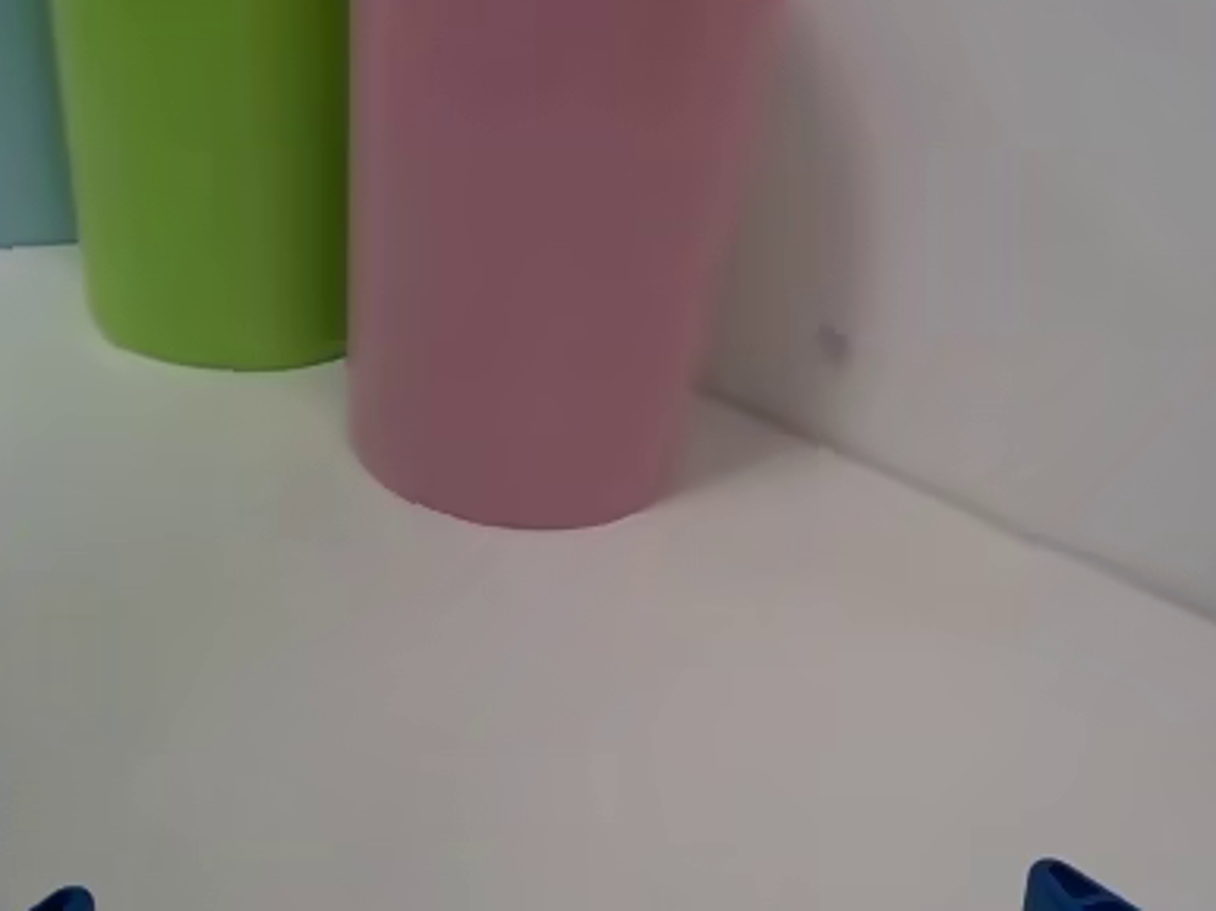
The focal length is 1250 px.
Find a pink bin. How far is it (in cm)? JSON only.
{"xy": [552, 121], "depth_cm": 39.8}
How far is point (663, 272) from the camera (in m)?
0.44
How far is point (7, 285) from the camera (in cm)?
61.2
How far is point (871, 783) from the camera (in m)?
0.40
